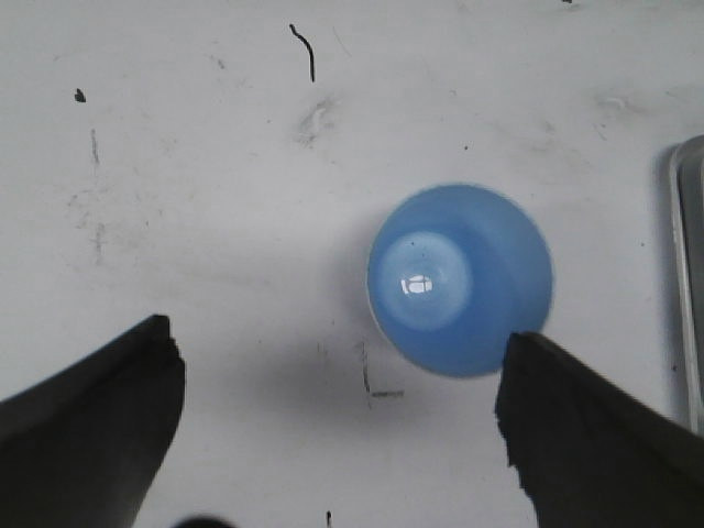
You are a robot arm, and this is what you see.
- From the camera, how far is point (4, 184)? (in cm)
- around 28.7 centimeters
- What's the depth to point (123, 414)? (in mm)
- around 90 millimeters
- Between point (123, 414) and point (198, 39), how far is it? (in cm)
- around 26.0 centimeters
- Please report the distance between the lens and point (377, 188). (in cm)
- around 29.8 centimeters
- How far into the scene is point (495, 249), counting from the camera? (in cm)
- around 25.9 centimeters
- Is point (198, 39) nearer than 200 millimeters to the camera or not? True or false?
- false
